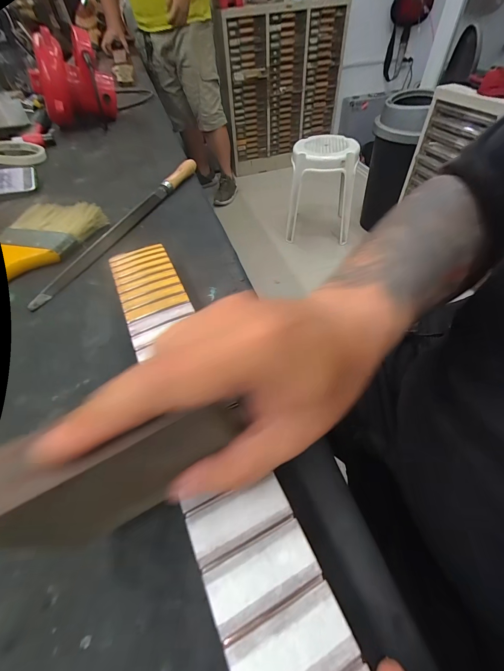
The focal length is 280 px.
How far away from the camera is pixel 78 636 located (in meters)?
0.139

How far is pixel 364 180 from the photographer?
6.662 feet

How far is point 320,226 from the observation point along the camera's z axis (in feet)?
6.148

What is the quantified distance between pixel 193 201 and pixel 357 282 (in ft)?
1.107

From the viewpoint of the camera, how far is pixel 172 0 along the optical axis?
1502 millimetres

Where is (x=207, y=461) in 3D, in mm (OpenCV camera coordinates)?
(-21, 59, 132)

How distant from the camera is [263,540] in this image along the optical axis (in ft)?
0.448

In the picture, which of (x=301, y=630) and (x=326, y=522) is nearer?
(x=301, y=630)

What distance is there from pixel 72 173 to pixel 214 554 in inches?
25.77

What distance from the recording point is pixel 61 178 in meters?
0.523

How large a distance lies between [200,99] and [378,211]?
1317 mm

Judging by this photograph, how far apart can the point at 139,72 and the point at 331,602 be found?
5.565 ft

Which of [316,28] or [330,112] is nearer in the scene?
[316,28]

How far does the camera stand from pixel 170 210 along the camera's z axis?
40.2 cm

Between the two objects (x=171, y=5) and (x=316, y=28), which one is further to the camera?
(x=316, y=28)

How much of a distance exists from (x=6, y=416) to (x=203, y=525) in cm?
18.3

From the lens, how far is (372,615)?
0.136 metres

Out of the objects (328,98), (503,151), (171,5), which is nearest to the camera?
(503,151)

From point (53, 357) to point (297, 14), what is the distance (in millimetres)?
2696

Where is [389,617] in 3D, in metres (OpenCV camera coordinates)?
(0.066, 0.137, 0.137)

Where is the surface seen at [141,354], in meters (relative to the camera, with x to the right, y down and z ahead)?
(-0.083, 0.014, 0.212)

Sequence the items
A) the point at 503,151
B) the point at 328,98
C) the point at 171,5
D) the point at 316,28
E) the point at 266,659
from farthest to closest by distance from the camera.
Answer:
1. the point at 328,98
2. the point at 316,28
3. the point at 171,5
4. the point at 503,151
5. the point at 266,659

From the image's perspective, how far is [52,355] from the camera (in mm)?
251
